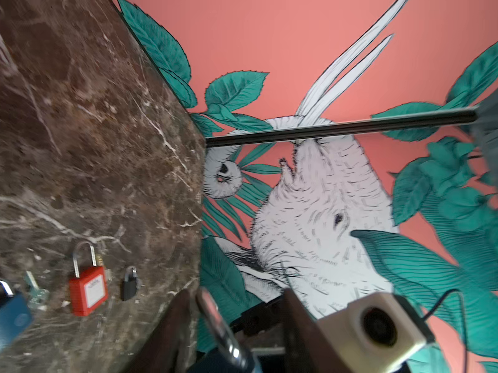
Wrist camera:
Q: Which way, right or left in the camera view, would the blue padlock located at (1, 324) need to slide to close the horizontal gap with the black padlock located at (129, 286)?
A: right
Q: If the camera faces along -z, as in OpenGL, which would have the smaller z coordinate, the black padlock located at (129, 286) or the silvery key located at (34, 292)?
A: the black padlock
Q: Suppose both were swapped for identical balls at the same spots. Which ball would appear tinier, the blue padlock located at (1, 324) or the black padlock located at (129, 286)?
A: the black padlock
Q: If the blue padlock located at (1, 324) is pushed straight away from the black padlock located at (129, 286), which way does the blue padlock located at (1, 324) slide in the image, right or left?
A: left
